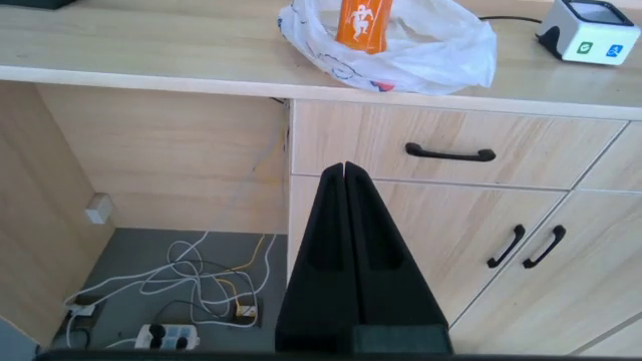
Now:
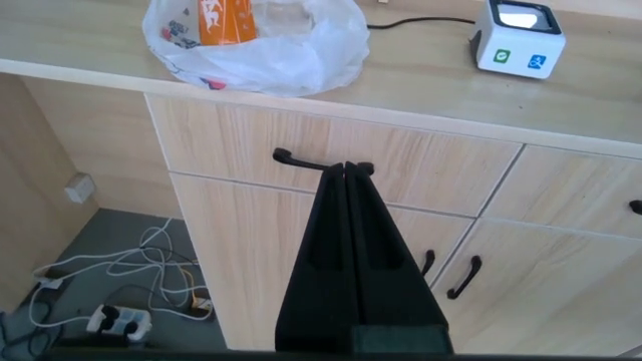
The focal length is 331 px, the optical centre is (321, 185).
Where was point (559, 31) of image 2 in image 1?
[631, 23]
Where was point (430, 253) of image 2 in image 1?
[519, 227]
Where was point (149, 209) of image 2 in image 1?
[172, 223]
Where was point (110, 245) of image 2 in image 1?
[138, 264]
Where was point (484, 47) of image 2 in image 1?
[568, 41]
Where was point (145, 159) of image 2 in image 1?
[173, 172]
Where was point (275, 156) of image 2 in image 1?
[409, 150]
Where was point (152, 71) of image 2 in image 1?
[303, 79]
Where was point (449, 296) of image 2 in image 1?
[526, 266]
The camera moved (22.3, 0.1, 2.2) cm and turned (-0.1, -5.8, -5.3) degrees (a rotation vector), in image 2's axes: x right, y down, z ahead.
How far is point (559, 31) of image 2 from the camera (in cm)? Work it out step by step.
Same point in image 1: (631, 23)
Lens distortion: small
Without the rotation = (631, 23) rotated by (0.1, 5.8, 5.3) degrees = (717, 38)
Parallax in x = 717 - 559 = 158 px
Pixels from centre = 717 - 321 = 396 px
Depth = (focal length · move right - pixels from centre · move ahead) / parallax = (331 · 22.3 - 396 · 2.2) / 158 = (7381.3 - 871.2) / 158 = 6510.1 / 158 = 41.2 cm
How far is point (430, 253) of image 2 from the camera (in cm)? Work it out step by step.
Same point in image 1: (519, 227)
Lens distortion: small
Without the rotation = (519, 227) rotated by (0.1, 5.8, 5.3) degrees = (562, 250)
Parallax in x = 562 - 430 = 132 px
Pixels from centre = 562 - 321 = 241 px
Depth = (focal length · move right - pixels from centre · move ahead) / parallax = (331 · 22.3 - 241 · 2.2) / 132 = (7381.3 - 530.2) / 132 = 6851.1 / 132 = 51.9 cm
